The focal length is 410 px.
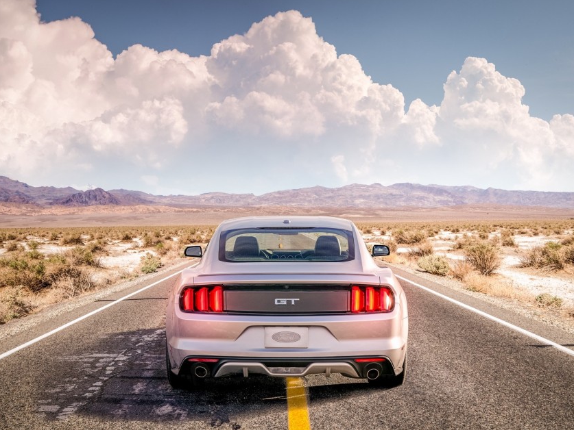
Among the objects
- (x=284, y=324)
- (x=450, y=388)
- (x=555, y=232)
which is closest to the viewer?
(x=284, y=324)

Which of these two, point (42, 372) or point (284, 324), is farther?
point (42, 372)

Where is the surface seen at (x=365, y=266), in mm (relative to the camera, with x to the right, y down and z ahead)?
(667, 434, 3490)

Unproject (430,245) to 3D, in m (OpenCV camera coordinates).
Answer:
(7.11, 1.53, 20.46)

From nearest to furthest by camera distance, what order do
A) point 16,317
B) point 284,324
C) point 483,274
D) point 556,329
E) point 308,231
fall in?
point 284,324
point 308,231
point 556,329
point 16,317
point 483,274

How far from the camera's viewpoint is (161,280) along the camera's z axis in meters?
11.3

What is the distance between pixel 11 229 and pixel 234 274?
67901 mm

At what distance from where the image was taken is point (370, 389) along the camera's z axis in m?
3.69

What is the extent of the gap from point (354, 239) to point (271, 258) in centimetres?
91

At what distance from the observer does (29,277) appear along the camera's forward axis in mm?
11741

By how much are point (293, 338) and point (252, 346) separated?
0.31 meters

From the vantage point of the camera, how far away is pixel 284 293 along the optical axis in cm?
316

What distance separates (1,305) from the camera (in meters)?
9.07

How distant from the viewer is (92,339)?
18.0 ft

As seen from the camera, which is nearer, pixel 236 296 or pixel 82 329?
pixel 236 296

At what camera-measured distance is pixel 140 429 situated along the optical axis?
3.00m

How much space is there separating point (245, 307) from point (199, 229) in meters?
53.0

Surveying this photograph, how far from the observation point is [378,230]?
46.6 metres

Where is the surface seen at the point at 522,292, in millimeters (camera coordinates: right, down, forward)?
(5869, 1947, 10278)

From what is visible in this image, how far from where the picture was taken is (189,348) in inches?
125

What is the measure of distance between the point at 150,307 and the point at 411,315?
15.0ft

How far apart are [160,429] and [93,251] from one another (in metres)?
22.4

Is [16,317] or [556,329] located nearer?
[556,329]
